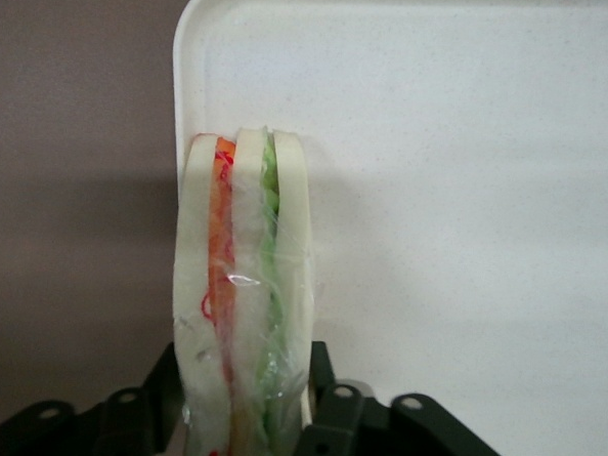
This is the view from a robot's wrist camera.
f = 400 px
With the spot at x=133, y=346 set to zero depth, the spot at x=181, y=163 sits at -29mm.
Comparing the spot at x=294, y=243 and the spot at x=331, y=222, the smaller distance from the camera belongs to the spot at x=294, y=243.
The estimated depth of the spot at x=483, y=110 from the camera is 175mm.
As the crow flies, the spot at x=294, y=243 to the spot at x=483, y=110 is 108mm.
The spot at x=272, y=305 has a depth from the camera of 129mm.
